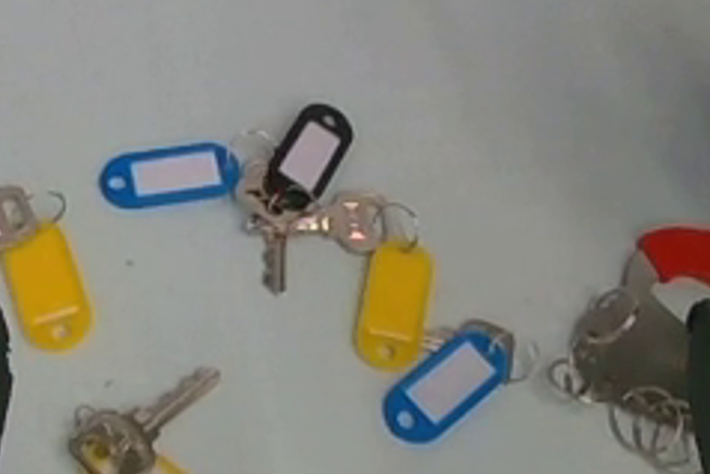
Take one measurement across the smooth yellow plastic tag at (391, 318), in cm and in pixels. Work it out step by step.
Physical size ≈ 4.5 cm
Endpoints: (383, 367), (406, 244)
Size in pixels = √((406 − 383)² + (367 − 244)²) = 125 px
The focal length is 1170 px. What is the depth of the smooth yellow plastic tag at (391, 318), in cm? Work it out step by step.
Depth = focal length × physical size ÷ size in pixels = 1170 × 4.5 ÷ 125 = 42.1 cm
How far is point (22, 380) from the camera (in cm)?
36.3
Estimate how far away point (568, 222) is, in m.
0.437
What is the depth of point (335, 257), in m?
0.408
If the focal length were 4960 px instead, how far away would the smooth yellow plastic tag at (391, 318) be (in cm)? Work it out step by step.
Depth = focal length × physical size ÷ size in pixels = 4960 × 4.5 ÷ 125 = 178.6 cm
